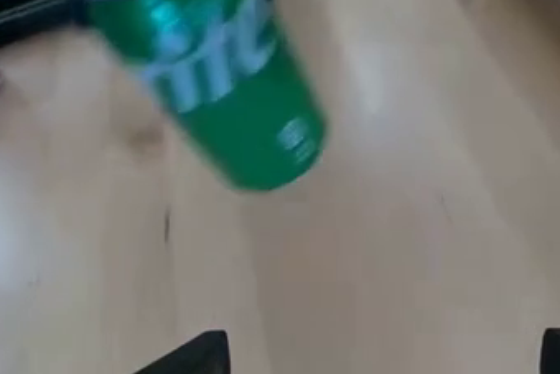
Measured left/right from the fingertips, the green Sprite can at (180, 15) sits 63 mm left.
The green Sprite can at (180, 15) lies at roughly 180 mm from the camera.
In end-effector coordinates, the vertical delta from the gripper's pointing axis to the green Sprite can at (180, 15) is 70 mm up.
